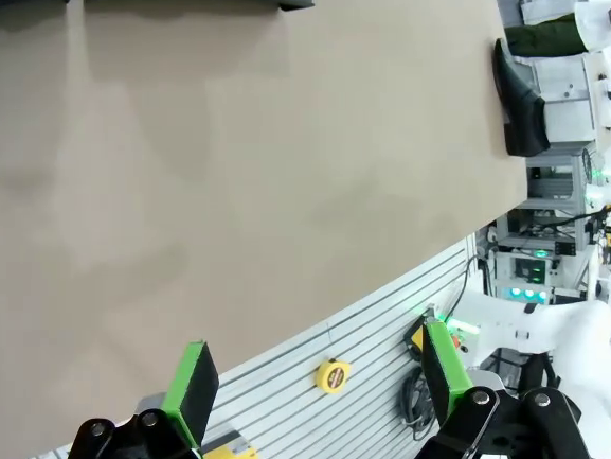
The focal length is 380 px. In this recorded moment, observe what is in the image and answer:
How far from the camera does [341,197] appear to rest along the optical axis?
1.550 feet

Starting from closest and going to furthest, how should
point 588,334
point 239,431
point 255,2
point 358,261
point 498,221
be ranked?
1. point 255,2
2. point 358,261
3. point 239,431
4. point 588,334
5. point 498,221

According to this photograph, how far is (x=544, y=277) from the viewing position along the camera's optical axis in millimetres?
2438

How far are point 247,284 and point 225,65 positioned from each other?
0.750ft

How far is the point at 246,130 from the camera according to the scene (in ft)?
1.265

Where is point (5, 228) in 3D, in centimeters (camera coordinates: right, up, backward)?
(-24.7, 0.2, -24.9)

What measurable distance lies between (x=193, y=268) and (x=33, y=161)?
0.593 feet

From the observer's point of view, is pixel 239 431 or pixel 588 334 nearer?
pixel 239 431

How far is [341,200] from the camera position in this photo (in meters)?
0.473

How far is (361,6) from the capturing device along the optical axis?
0.477 metres

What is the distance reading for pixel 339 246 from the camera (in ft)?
1.560

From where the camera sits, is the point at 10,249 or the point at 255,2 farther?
the point at 255,2

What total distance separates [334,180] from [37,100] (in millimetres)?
336

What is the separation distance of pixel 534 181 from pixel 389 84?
262.2 centimetres

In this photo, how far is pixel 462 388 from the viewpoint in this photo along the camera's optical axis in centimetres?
10.0

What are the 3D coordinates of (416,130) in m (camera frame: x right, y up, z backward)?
(0.170, 0.151, -0.561)

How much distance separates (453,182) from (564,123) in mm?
3449

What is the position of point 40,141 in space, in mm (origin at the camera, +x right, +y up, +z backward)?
(-222, 74, -263)

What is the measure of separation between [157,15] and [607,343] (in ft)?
3.015

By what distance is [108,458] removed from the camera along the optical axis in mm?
89

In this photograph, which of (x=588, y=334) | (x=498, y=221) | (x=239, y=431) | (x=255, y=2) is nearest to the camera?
(x=255, y=2)

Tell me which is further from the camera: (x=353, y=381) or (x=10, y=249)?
(x=353, y=381)

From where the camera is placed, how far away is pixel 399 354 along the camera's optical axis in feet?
2.601
